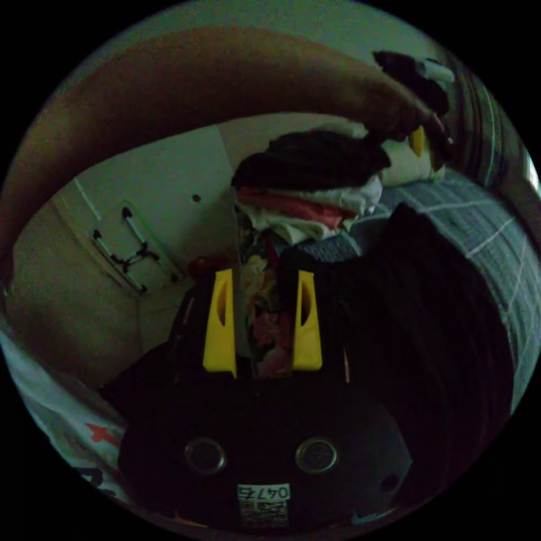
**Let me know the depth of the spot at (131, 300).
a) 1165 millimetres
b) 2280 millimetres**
a)

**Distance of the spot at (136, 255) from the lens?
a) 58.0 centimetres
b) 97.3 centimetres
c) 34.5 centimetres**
b)

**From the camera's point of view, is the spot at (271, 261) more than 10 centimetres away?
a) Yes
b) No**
a)

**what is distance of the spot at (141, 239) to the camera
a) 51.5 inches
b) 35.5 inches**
b)

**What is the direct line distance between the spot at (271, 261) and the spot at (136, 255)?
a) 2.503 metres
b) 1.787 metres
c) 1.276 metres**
c)

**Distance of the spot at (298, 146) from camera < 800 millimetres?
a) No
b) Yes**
b)

